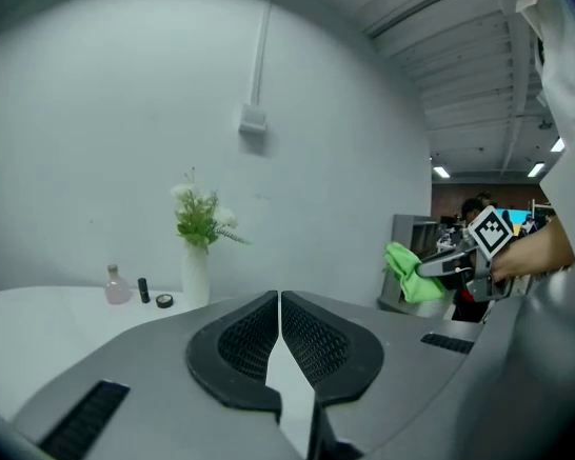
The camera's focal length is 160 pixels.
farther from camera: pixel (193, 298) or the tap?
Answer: This image doesn't seem to have a tap in it.
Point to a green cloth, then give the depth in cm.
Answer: (411, 272), 27.7 centimeters
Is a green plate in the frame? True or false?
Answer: false
